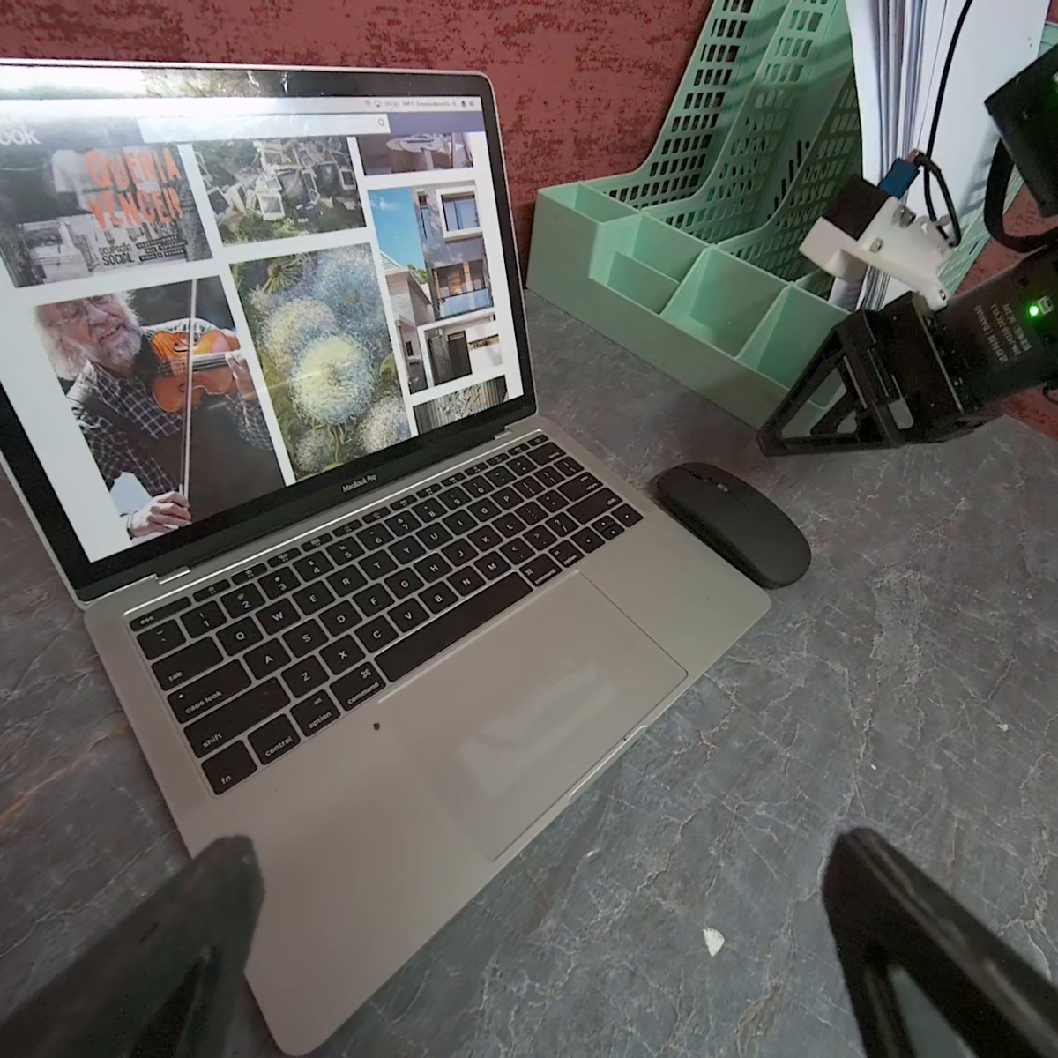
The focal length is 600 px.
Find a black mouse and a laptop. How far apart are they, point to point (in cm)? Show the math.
Black mouse: at (734, 519), depth ≈ 40.3 cm
Laptop: at (399, 614), depth ≈ 31.5 cm
Difference across the image ≈ 21.1 cm
Depth difference = 40.3 − 31.5 = 8.8 cm
Straight-line distance = √(difference across the image² + depth difference²) = √(21.1² + 8.8²) = 22.9 cm
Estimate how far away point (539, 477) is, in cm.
41.0
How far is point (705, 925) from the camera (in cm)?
24.2
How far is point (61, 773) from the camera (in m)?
0.244
